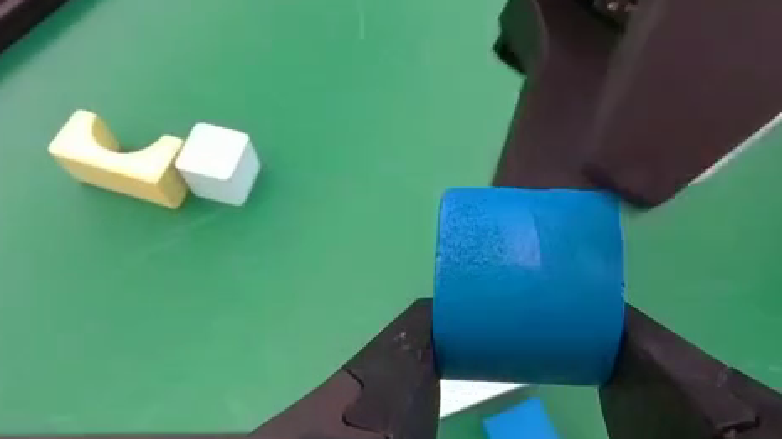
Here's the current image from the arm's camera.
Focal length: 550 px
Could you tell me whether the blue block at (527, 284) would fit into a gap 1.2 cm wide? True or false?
False
